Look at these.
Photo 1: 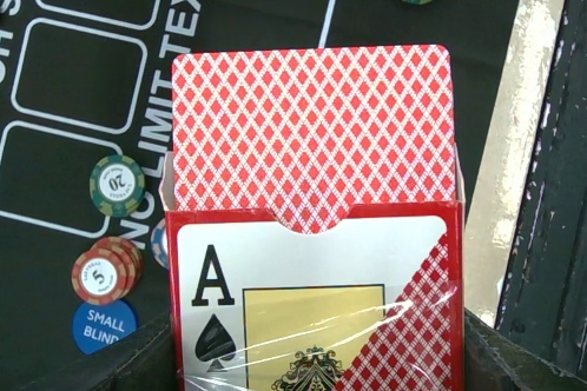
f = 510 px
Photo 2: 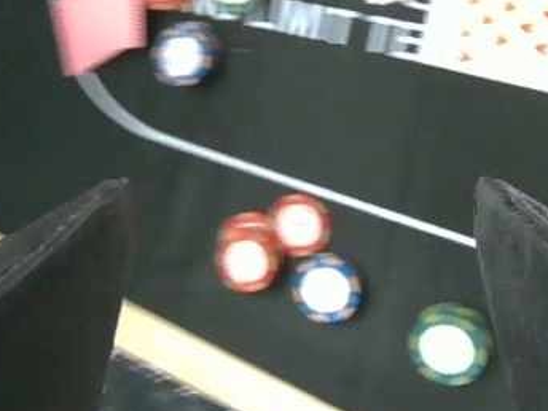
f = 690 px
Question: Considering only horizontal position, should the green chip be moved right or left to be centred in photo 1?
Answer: right

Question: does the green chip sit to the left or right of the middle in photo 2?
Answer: right

